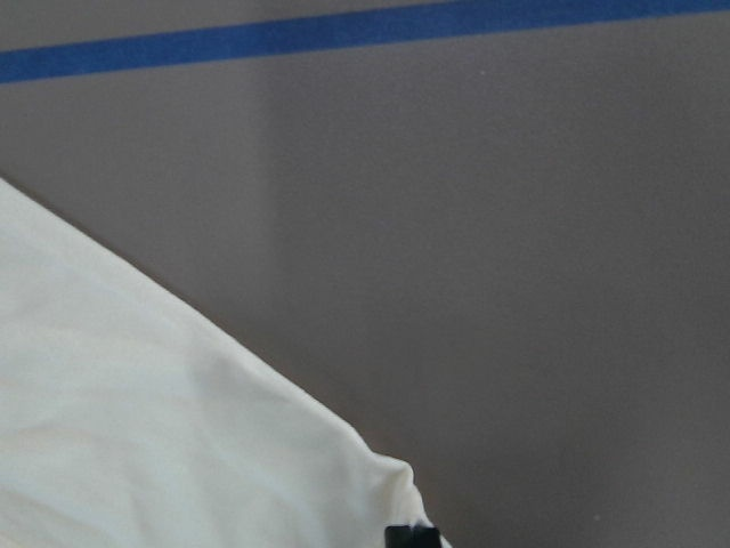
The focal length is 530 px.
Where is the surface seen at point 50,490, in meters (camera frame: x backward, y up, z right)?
(-0.178, -0.074, -0.107)

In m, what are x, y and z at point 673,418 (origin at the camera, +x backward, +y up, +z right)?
(-0.157, -0.044, 0.091)

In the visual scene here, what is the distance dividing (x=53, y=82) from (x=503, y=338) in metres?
0.164

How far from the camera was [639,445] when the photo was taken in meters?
0.159

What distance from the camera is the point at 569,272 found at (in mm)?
157

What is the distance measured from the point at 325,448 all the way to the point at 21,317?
111 mm

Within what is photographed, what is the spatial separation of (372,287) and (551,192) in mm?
60

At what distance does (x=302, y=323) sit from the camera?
167 mm

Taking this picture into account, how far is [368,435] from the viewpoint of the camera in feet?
0.550

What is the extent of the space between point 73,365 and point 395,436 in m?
0.109

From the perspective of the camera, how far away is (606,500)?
161 mm

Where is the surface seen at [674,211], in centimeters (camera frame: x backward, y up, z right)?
(-15.2, 1.7, 8.9)

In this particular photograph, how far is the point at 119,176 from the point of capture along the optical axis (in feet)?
0.557

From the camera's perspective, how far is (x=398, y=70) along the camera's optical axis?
0.516 feet

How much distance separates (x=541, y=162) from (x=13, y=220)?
0.170 m

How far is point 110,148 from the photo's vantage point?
0.169 meters

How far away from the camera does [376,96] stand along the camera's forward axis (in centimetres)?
15.9

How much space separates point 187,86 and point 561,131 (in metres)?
0.115
